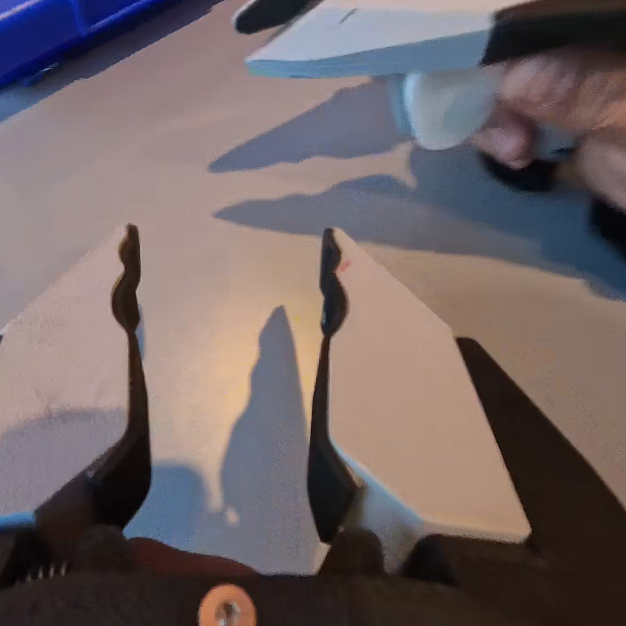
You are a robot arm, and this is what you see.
Judging from the image, how far is pixel 429,512 from pixel 11,406? [mm]
Answer: Approximately 63 millimeters.
Is pixel 239,391 further away from the camera than pixel 357,512? (Y/N)
Answer: Y.
How far is pixel 11,406 from me, looking through this camera? [mm]
Answer: Approximately 71 millimeters.
Camera-wise, pixel 413,157 or pixel 89,522, which is closer?
Answer: Pixel 89,522.
Can you tell if pixel 429,512 is more than 30 millimeters away from the camera? (Y/N)
Answer: Y.
How far away does pixel 41,595 sit from the point where this was shot? [mm]
Answer: Approximately 49 millimeters.
